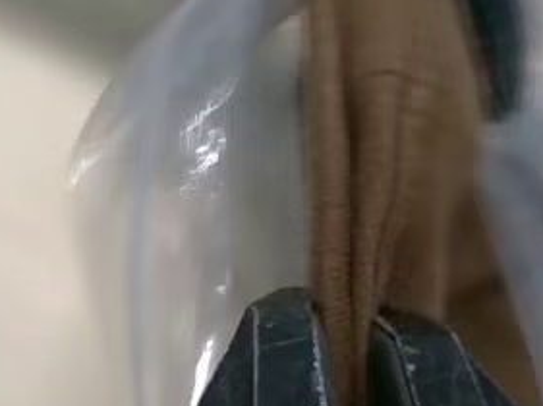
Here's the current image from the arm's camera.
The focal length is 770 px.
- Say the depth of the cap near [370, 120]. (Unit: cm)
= 10.5
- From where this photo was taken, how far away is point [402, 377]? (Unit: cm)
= 7.6
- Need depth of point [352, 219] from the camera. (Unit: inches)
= 3.7
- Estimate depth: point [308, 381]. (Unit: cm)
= 7.3
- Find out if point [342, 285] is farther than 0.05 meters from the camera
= yes
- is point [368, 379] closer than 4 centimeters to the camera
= no
